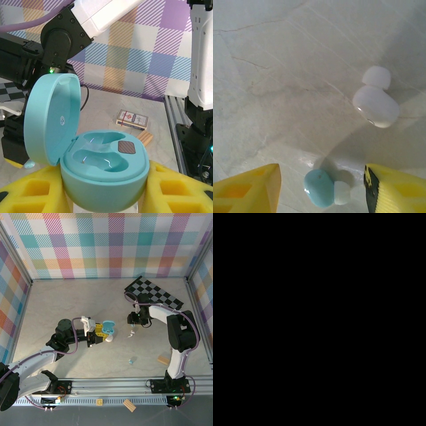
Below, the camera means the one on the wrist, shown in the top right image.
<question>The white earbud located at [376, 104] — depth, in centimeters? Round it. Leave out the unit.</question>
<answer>7</answer>
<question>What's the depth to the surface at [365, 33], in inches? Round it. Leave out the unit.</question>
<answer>3</answer>
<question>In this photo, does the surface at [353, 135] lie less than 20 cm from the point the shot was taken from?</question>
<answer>yes</answer>
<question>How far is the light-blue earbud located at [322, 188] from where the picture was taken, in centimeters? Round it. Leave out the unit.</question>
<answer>10</answer>
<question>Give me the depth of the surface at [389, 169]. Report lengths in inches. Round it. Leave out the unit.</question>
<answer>3</answer>
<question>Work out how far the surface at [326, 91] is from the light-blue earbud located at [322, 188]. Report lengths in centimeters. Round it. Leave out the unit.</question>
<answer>5</answer>
